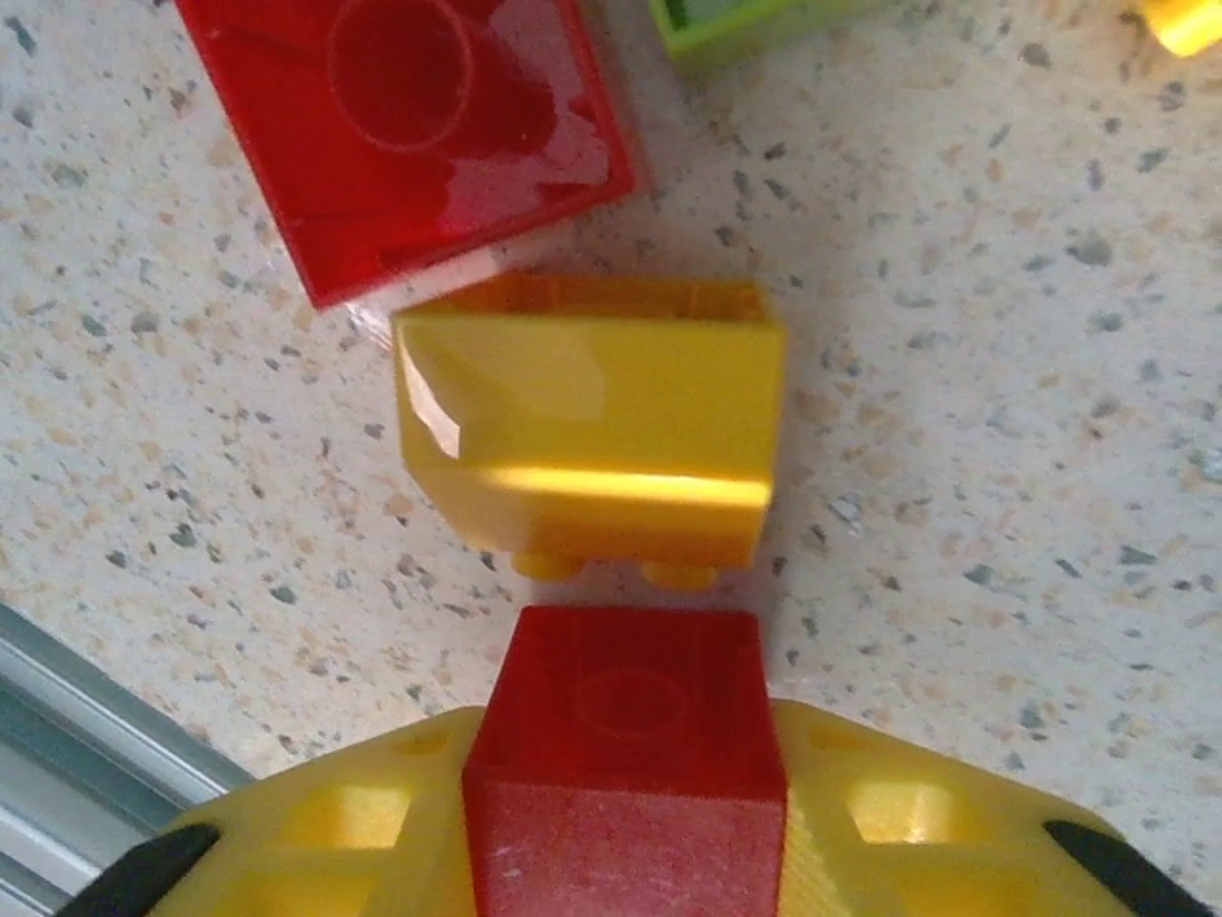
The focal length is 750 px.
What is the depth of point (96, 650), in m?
0.118
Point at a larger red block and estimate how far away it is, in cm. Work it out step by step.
Location: (625, 774)
Edges: (468, 762), (779, 762)
Size in the image = 779 - 468 = 311 px
Physical size: about 3.0 cm
Depth = focal length * physical size / size in the image = 750 * 3.0 / 311 = 7.2 cm
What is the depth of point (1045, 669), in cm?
9.7
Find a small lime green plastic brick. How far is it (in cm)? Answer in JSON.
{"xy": [707, 33], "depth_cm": 5.9}
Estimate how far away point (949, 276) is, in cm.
8.2
